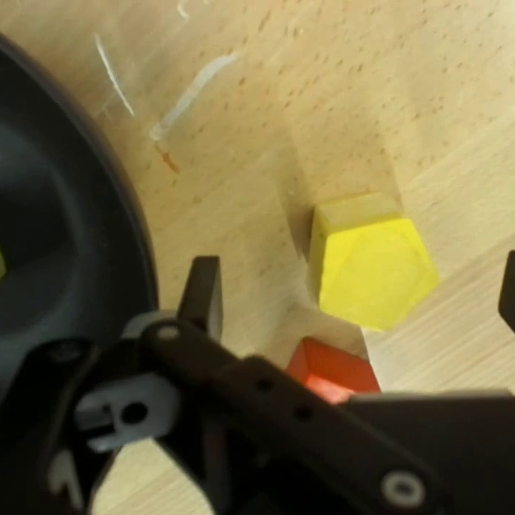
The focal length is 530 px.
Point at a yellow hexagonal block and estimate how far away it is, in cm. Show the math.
Pixel: (374, 274)
Endpoints: (334, 201), (395, 323)
Size in the image = √((395 - 334)² + (323 - 201)²) = 136 px
Physical size ≈ 5.2 cm
Depth = focal length · physical size / size in the image = 530 · 5.2 / 136 = 20.3 cm
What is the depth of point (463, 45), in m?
0.199
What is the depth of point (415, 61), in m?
0.200
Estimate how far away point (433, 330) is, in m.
0.234
